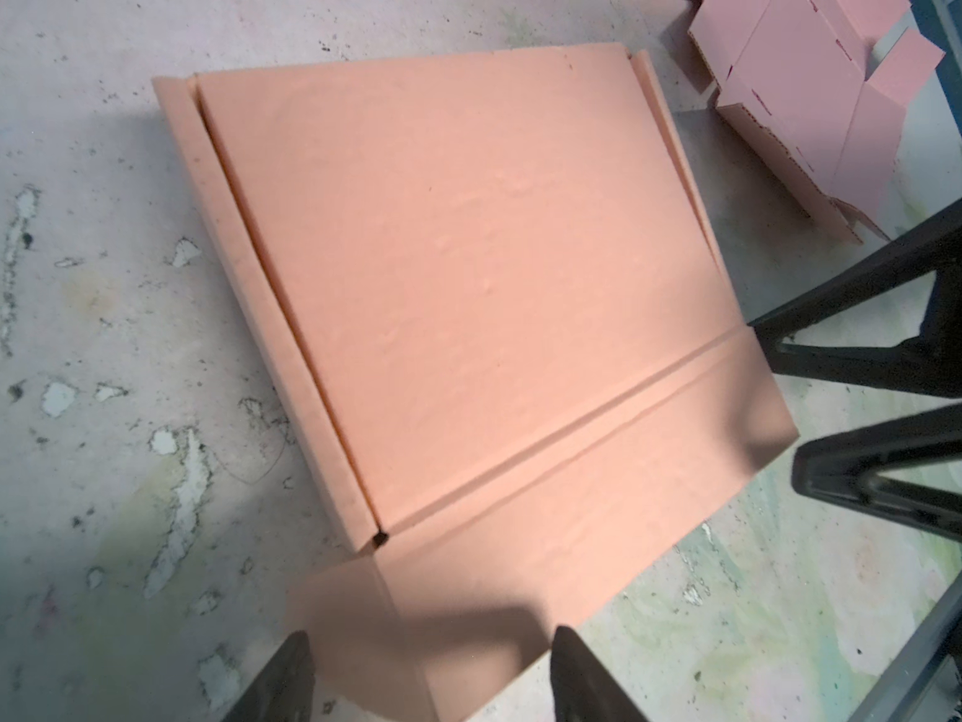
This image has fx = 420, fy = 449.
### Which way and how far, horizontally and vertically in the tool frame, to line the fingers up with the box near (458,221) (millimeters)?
The sideways and vertical offset from the gripper's axis to the box near (458,221) is 9 millimeters right and 79 millimeters up.

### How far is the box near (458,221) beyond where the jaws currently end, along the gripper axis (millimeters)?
The axial distance from the jaws to the box near (458,221) is 57 millimeters.

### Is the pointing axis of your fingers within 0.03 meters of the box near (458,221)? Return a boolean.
False

